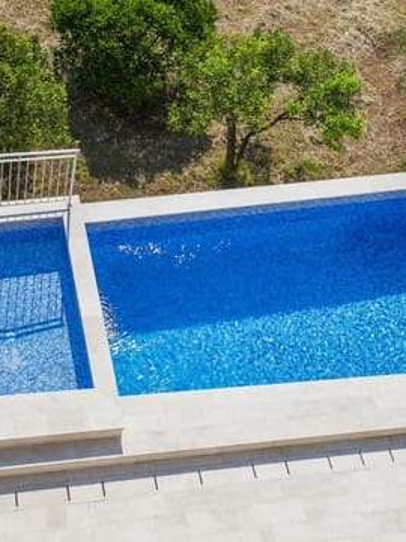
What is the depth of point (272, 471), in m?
9.938
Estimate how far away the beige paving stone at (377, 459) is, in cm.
1019.5
